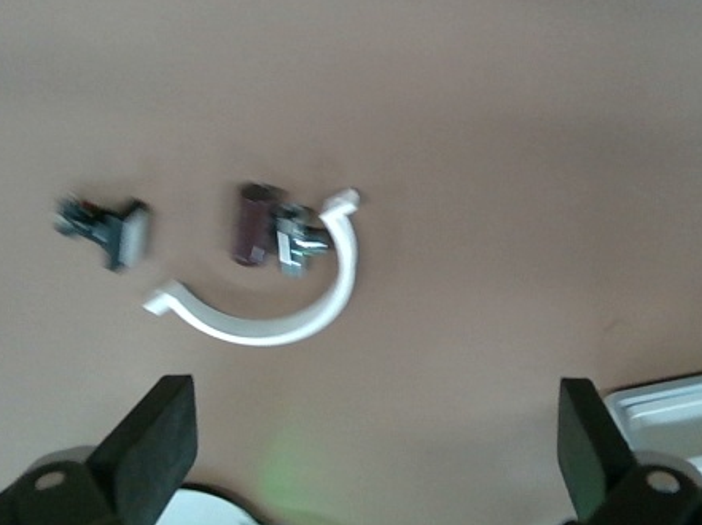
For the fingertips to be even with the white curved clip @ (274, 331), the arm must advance 0.358 m.
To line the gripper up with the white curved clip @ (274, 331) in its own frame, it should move 0.112 m left and 0.101 m down.
